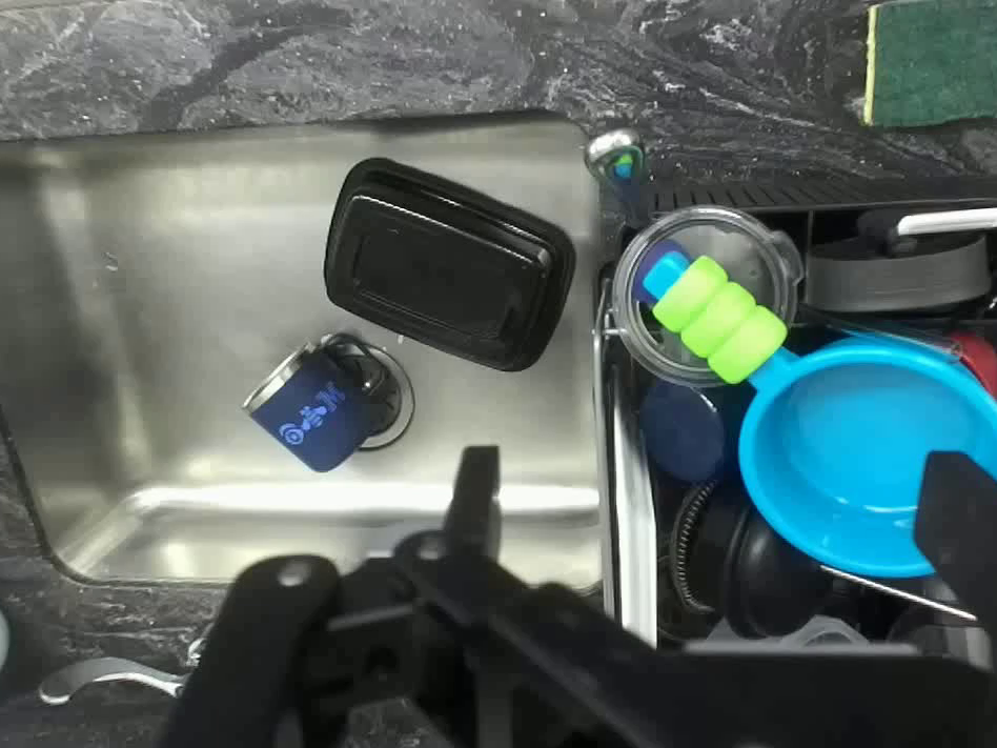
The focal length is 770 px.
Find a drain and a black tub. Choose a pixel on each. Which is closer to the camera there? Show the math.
Drain: pixel (403, 417), depth ~ 78.8 cm
Black tub: pixel (442, 271), depth ~ 67.2 cm
Comparison: 67.2 < 78.8
Answer: black tub
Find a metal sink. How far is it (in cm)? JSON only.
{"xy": [162, 284], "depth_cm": 74.8}
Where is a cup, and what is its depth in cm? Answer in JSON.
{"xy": [311, 417], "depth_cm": 70.9}
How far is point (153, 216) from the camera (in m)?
0.72
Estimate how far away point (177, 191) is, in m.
0.71
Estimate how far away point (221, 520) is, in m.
0.82
